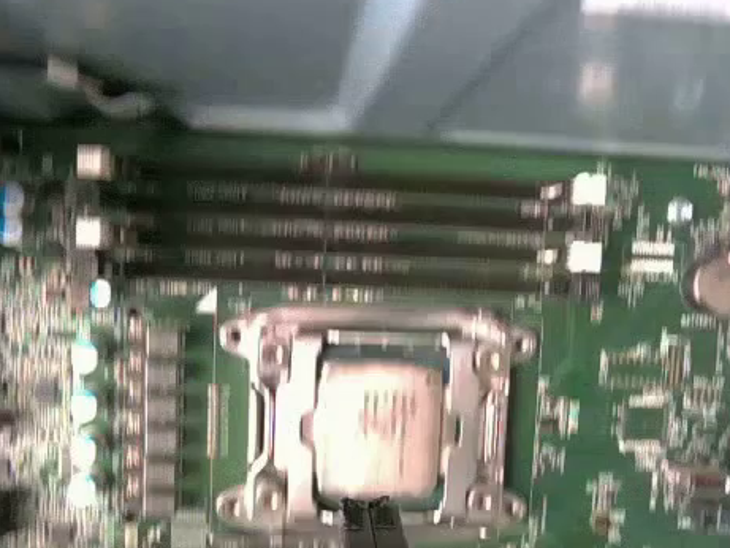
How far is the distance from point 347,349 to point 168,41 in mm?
104

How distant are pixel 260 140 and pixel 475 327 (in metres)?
0.092

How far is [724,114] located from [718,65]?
4.1 cm

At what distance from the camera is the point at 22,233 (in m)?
0.186

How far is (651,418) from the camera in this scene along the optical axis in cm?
21.9

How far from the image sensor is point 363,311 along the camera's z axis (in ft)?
0.670

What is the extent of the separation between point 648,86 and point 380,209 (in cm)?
8.5

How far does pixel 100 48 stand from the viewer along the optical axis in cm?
14.7

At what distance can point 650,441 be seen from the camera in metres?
0.219

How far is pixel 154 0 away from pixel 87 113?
0.079 metres

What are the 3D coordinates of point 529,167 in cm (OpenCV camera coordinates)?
(5.4, -3.5, 21.2)

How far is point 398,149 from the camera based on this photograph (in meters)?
0.207

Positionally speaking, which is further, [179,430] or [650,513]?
[650,513]

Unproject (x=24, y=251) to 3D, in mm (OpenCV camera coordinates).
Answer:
(-107, -7, 193)

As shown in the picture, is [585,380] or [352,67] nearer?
[352,67]

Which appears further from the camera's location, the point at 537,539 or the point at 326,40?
the point at 537,539

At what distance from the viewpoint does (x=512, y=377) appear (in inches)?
8.35

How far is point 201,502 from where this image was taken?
19.9cm

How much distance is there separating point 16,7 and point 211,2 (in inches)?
1.56

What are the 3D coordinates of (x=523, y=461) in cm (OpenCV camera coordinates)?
(5.4, 6.4, 21.3)

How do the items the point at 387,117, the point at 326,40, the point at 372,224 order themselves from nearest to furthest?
the point at 326,40 < the point at 387,117 < the point at 372,224

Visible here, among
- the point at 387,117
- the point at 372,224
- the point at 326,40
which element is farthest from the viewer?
the point at 372,224

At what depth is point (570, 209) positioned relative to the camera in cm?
20.3
